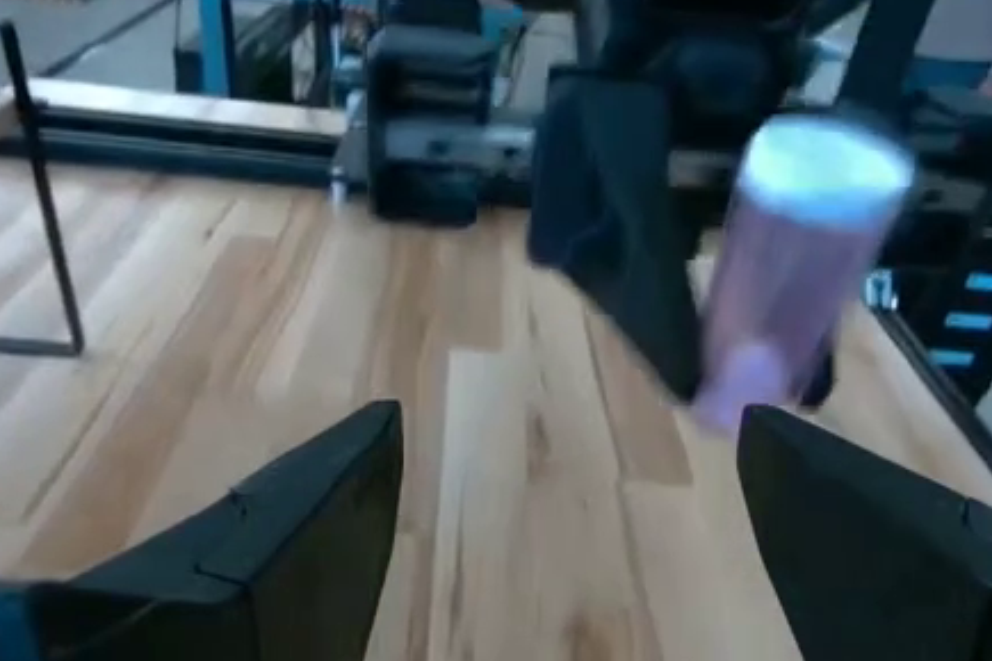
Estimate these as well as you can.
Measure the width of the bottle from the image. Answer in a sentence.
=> The real-world width of the bottle is close to 2.3 cm.
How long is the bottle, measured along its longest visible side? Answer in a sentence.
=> The longest measurement of the bottle is around 6.5 cm.
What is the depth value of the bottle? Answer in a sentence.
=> The bottle lies at roughly 12.5 cm from the camera.
